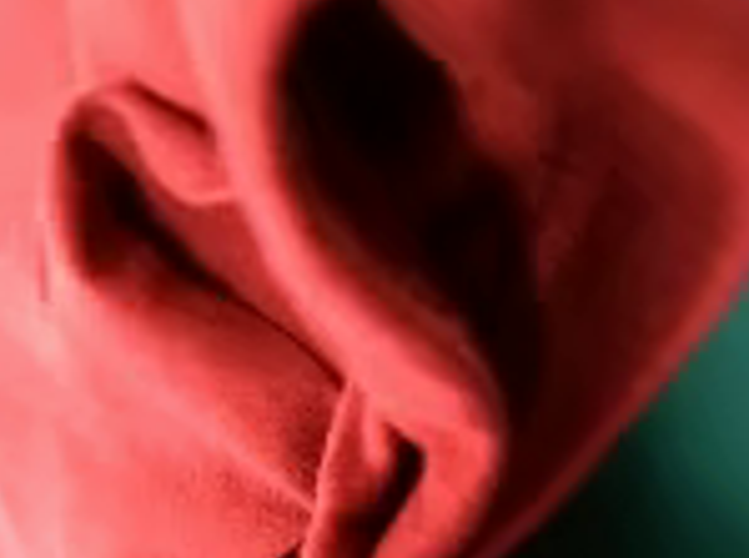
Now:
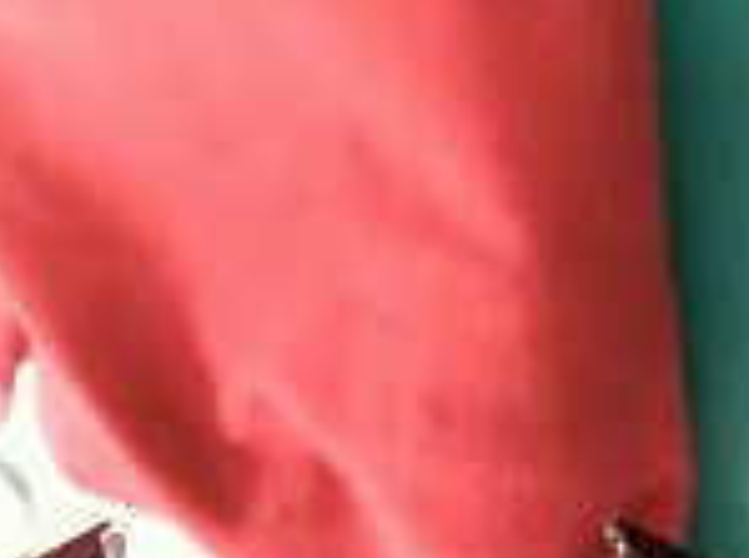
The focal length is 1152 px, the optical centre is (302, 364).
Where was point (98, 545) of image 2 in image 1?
on the gripper
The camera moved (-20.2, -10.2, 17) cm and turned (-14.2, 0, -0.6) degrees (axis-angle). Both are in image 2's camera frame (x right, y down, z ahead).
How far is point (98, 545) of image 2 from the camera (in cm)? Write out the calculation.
In image 1: it moves with the camera, so can't triangulate
Depth ≈ 15.8 cm
